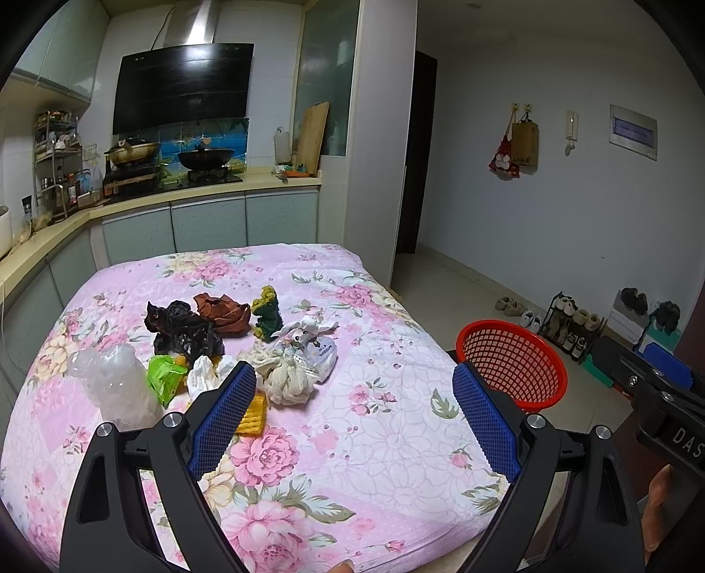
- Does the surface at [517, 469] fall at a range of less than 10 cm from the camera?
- Yes
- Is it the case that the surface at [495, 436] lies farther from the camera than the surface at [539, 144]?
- No
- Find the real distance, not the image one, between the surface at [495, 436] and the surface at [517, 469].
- 1.6 cm
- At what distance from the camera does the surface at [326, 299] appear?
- 44.0 cm
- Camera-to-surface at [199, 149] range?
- 99.9 cm
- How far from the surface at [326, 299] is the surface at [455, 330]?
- 132.3 cm
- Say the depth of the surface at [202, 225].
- 109.1 cm
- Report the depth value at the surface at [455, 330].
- 156.0 cm
